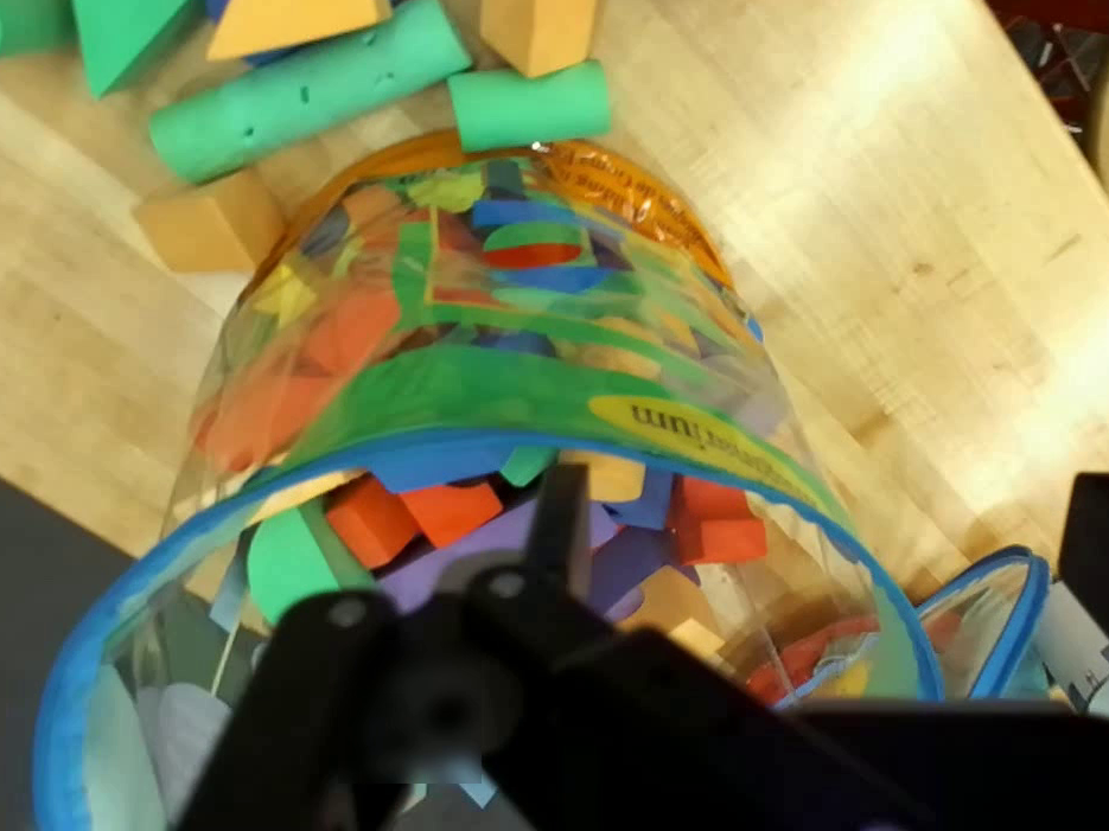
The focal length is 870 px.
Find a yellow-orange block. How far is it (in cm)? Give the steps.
Position in the image: (214, 228)
Opposite edges: (154, 249), (280, 210)
Size in pixels = √((280 - 154)² + (249 - 210)²) = 132 px
Actual size ≈ 6.6 cm
Distance from the camera = focal length · actual size / size in pixels = 870 · 6.6 / 132 = 43.5 cm
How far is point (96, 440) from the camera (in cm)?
52.1
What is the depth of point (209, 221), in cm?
40.1
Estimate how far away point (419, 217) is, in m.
0.352
